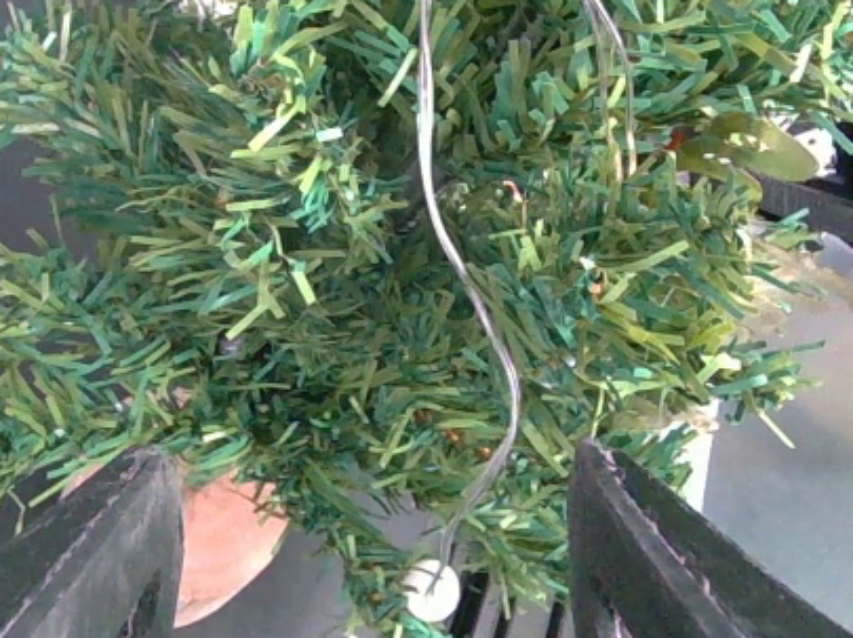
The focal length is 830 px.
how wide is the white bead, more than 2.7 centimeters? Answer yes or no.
no

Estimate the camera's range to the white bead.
21.2 centimeters

